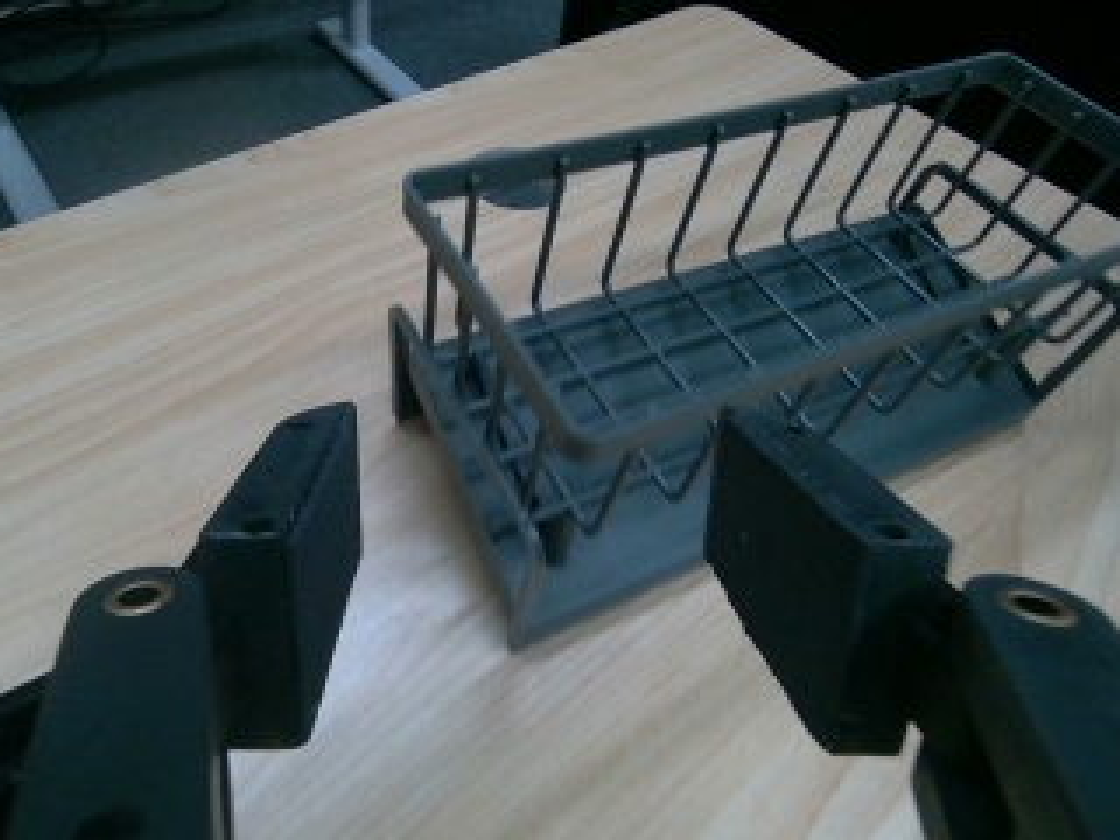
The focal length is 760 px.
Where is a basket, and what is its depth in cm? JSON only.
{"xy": [845, 257], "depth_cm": 31.1}
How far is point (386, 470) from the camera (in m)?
0.260
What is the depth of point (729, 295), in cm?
29.8
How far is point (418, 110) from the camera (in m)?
0.397
